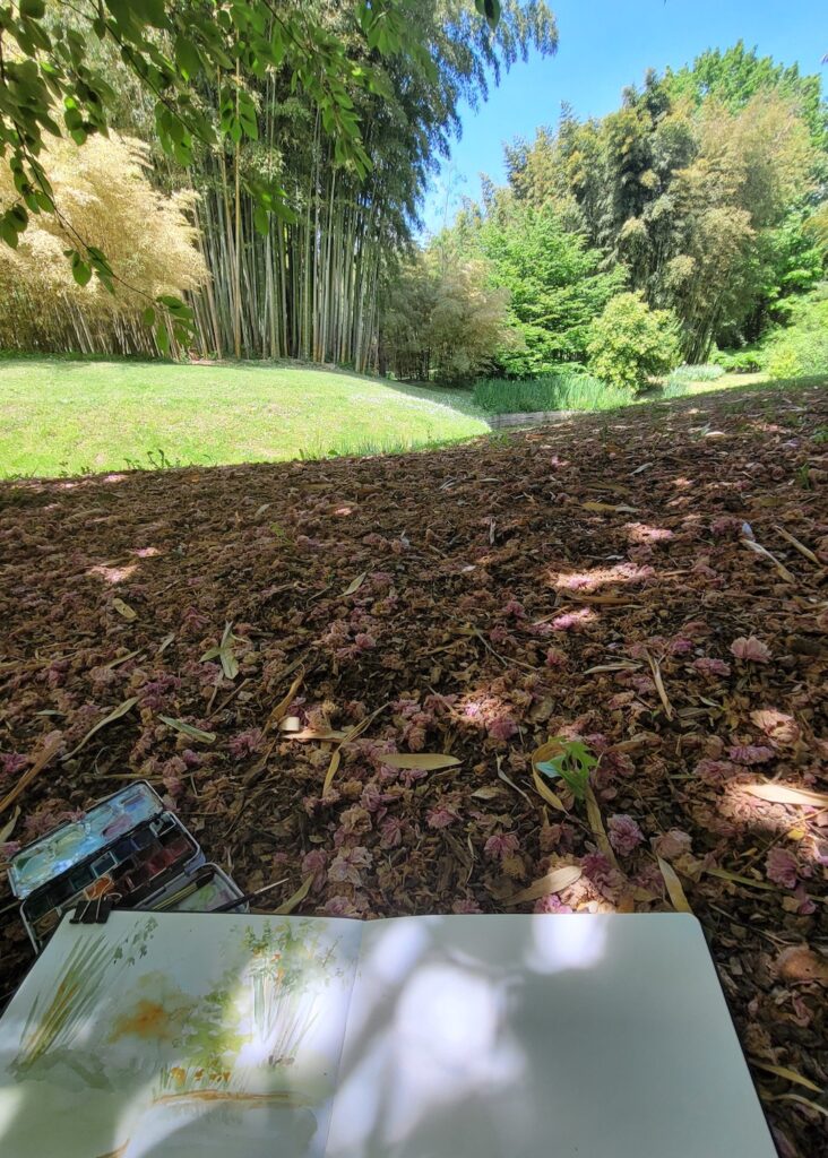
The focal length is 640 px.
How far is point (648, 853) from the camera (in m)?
0.383
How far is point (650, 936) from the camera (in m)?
0.303
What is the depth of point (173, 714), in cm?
54.2
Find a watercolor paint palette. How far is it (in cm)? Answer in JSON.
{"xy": [115, 863], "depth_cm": 37.4}
